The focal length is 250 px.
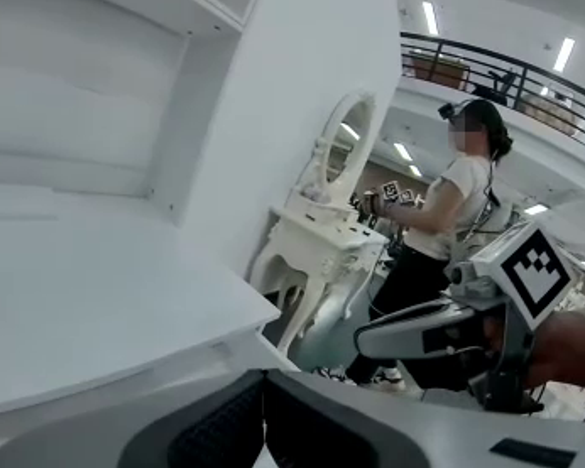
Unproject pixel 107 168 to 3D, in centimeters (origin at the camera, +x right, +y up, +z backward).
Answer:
(-51.8, 19.5, -60.4)

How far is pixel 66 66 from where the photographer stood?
16.10 inches

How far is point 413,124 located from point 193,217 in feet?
14.583

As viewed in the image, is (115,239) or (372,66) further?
(372,66)

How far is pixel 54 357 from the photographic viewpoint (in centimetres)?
18.1

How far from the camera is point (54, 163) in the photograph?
0.480m

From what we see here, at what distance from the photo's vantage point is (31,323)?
194 mm

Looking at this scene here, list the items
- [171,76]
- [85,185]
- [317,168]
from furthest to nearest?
1. [317,168]
2. [171,76]
3. [85,185]

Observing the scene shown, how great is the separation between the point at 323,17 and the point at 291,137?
23.44 inches

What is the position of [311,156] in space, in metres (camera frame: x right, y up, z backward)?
(0.115, 0.445, -1.439)

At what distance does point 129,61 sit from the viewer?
523 millimetres

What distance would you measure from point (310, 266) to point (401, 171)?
14.167ft

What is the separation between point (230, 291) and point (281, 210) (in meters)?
0.947

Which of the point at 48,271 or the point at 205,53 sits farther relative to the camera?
the point at 205,53

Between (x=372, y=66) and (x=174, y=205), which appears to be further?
(x=372, y=66)

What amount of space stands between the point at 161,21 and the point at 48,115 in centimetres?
37.6

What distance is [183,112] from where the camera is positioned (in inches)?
24.67

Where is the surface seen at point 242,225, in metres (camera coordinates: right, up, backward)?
(-0.244, 0.043, -1.237)

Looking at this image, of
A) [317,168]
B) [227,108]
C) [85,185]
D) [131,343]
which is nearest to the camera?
[131,343]

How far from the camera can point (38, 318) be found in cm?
20.5

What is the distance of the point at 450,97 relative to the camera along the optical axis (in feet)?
10.693

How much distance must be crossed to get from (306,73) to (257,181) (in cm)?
56.1

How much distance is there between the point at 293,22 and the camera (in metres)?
0.887
